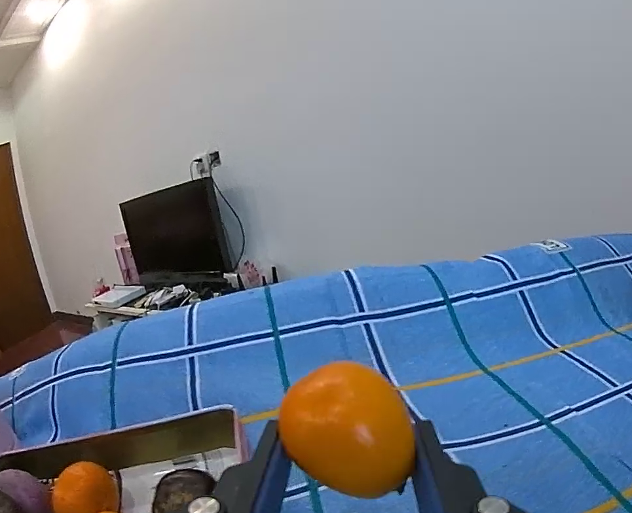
Which has the larger distance to the camera, the spot at [593, 412] or the spot at [426, 201]? spot at [426, 201]
how much further is the spot at [316, 220] than the spot at [158, 413] from the cam
I need it in meters. A rough figure will do. Number only. 1.3
How far off is the spot at [599, 450] from whoever took this picture in meters? A rough figure will do. Number only. 0.2
